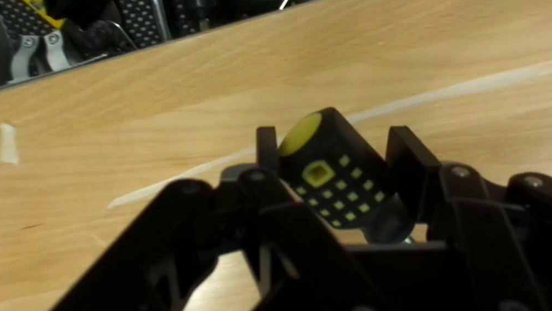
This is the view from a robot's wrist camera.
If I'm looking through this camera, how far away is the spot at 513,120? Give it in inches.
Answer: Around 7.3in
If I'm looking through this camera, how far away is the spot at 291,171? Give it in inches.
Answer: Around 6.2in
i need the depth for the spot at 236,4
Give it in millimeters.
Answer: Around 272mm
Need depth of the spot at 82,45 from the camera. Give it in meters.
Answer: Around 0.303m
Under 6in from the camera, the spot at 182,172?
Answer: No
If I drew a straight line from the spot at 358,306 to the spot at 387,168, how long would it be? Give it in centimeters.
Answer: Around 9.7cm
